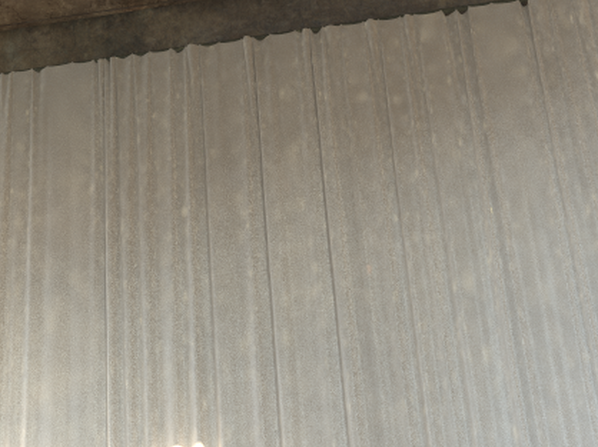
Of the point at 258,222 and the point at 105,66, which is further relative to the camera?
the point at 105,66

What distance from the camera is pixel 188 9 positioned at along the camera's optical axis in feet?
43.7

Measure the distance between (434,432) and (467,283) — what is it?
143 centimetres

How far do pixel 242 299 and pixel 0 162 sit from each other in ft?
9.60

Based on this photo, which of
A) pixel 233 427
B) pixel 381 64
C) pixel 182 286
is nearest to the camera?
pixel 233 427

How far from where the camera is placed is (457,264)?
1145 centimetres

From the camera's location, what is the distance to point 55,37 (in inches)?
525

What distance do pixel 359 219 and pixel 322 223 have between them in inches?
13.5

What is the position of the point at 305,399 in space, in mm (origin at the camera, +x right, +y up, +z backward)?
(60, -1539, -11002)

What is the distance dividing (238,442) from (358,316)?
5.19 ft

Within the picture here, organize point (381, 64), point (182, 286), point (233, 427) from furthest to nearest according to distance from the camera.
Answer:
point (381, 64)
point (182, 286)
point (233, 427)

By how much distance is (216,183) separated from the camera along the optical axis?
12093 mm

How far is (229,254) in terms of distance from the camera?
462 inches

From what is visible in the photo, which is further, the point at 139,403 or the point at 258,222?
the point at 258,222

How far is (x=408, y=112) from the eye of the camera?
484 inches

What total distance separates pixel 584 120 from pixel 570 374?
2.51 meters

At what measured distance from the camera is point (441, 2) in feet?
42.8

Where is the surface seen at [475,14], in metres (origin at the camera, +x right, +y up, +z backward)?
(1.68, 1.99, -12.73)

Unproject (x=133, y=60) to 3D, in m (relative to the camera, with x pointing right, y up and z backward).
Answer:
(-1.68, 1.65, -12.86)

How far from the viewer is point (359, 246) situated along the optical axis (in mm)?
11649

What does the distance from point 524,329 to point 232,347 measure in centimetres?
254

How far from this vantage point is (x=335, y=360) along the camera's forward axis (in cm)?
1118
